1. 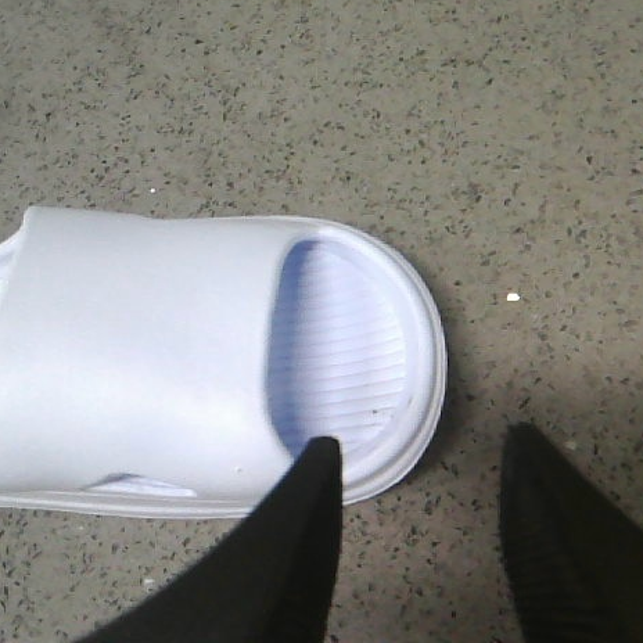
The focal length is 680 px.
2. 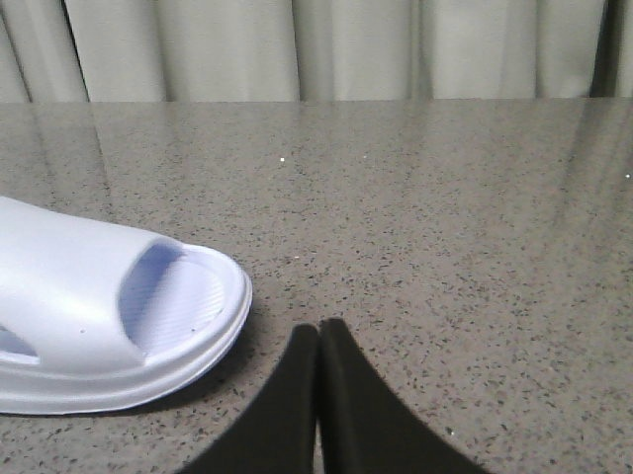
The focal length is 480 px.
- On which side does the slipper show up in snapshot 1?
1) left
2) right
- 1
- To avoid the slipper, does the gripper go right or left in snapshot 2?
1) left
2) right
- 2
